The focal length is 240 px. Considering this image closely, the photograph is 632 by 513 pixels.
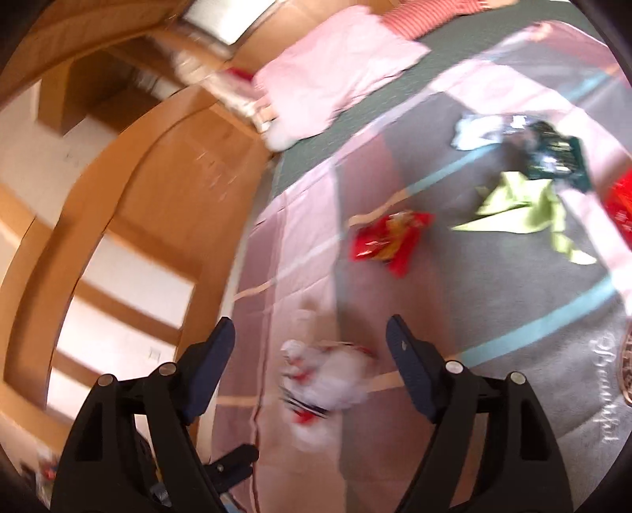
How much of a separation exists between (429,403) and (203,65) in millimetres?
1421

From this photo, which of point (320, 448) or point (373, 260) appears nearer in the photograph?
point (320, 448)

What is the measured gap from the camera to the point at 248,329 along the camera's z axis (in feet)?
1.302

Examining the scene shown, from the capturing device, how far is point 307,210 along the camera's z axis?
17.85 inches

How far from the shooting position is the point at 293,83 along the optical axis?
59.2 centimetres

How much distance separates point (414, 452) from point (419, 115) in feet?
1.491

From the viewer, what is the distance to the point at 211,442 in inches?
11.41

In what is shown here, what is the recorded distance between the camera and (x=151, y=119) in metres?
0.481

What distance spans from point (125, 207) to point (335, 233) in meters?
0.426

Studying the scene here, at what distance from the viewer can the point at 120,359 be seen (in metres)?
1.106

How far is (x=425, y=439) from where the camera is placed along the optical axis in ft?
0.445

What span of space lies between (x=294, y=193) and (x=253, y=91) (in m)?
0.638

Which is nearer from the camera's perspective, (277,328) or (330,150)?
(277,328)

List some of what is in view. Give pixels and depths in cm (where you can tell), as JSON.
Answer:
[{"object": "red snack wrapper", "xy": [385, 241], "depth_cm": 24.8}, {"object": "white plastic bag", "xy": [328, 383]}, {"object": "pink pillow", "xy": [336, 75], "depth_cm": 52.7}, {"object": "light green paper", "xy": [518, 209], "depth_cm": 14.3}, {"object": "dark green wrapper", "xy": [557, 152]}, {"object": "red box", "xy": [620, 201]}]

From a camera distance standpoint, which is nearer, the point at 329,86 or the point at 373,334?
the point at 373,334

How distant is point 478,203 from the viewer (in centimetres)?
19.9

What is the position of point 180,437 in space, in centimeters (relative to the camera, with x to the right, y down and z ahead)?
(-3.4, 4.7, 4.3)

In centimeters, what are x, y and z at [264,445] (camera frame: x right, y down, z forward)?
(-6.3, 24.8, 24.2)
